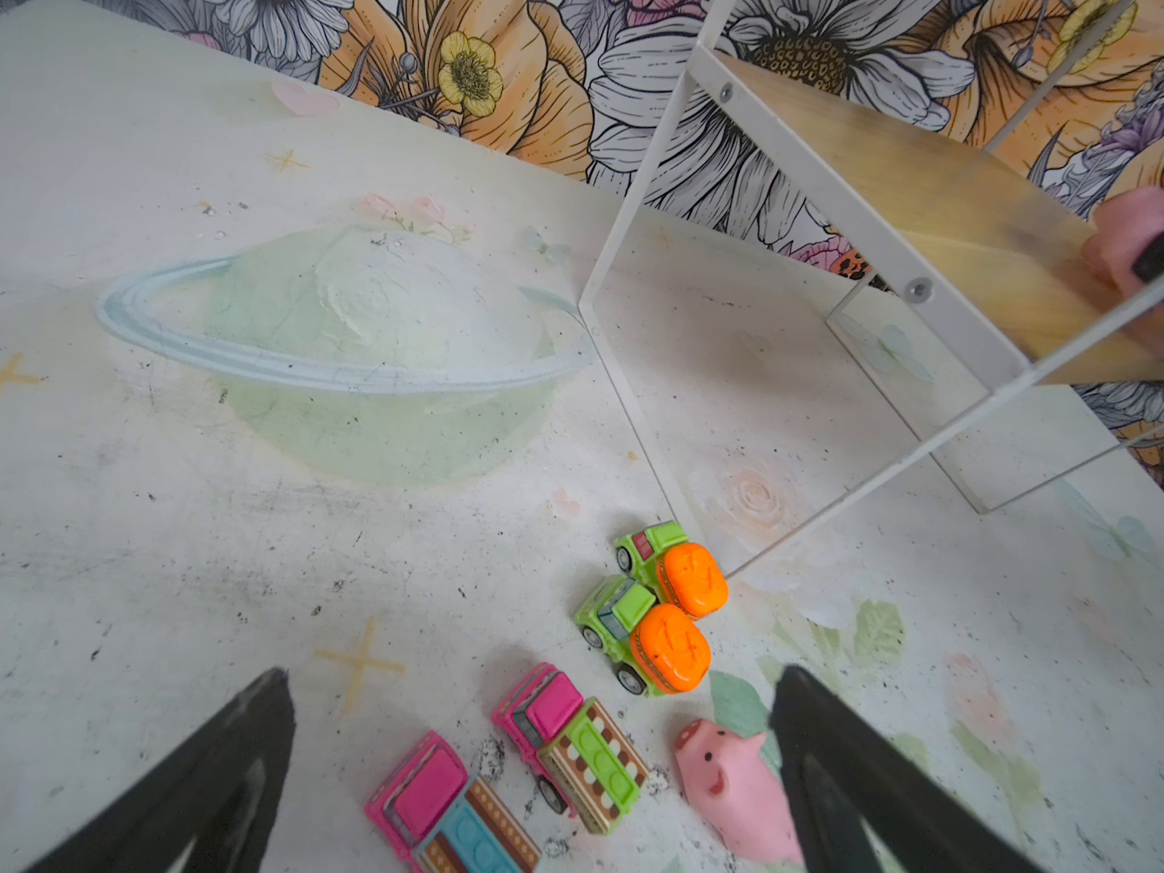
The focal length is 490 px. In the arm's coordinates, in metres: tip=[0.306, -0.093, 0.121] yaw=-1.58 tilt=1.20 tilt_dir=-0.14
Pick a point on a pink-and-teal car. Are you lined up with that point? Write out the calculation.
Pink-and-teal car: at (449, 828)
Going straight down, the gripper lands at: (447, 770)
Error right in the picture ≈ 0.001 m
Error up in the picture ≈ -0.013 m
Picture right, in the arm's axes = (cos(yaw), sin(yaw)) = (cos(-1.58), sin(-1.58)) = (-0.009, -1.000)
Picture up, in the arm's axes = (-sin(yaw), cos(yaw)) = (1.000, -0.009)
Move = error right · picture right + error up · picture up = 0.001 · (-0.009, -1.000) + (-0.013) · (1.000, -0.009) = (-0.013, -0.001) m
New position = tip + move = (0.306, -0.093) + (-0.013, -0.001) = (0.293, -0.094) m
Length of the move = √((-0.013)² + (-0.001)²) = 0.013 m
Lined up (within 0.02 m)? 0.013 < 0.02, so yes
